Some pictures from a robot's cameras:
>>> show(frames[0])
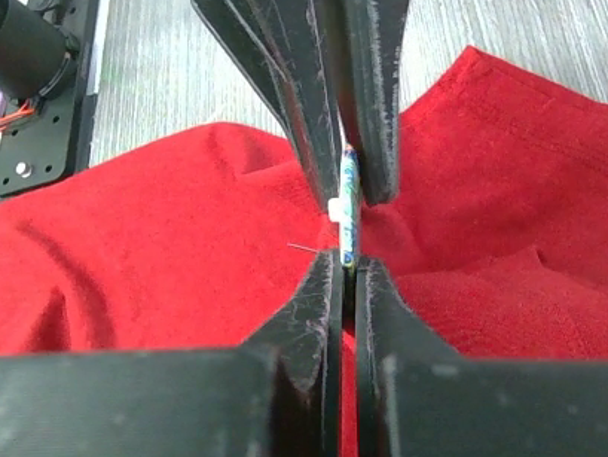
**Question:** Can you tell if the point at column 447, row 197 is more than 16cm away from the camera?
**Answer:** Yes

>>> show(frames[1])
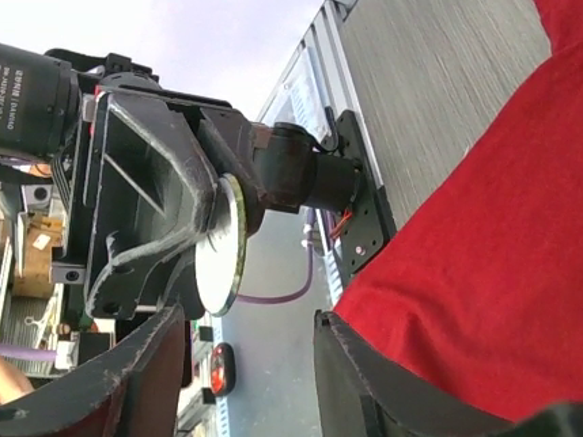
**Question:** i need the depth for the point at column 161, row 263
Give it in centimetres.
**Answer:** 21.9

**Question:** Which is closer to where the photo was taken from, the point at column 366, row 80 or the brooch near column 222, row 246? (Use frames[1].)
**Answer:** brooch near column 222, row 246

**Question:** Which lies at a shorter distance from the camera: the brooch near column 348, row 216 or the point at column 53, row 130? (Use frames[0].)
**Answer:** brooch near column 348, row 216

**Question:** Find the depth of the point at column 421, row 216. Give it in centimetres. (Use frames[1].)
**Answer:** 50.8

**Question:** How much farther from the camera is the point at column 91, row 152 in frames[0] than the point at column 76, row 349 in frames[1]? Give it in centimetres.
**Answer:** 15.2

